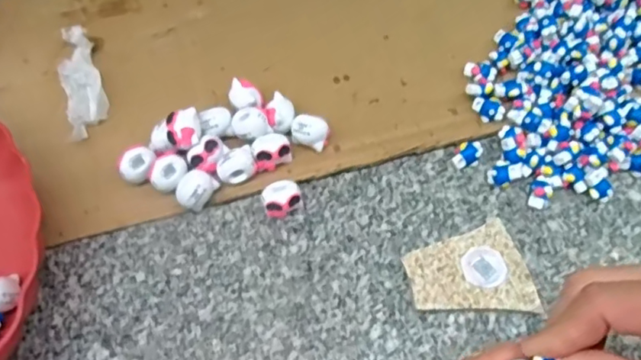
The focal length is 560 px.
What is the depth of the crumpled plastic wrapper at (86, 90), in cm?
41.3
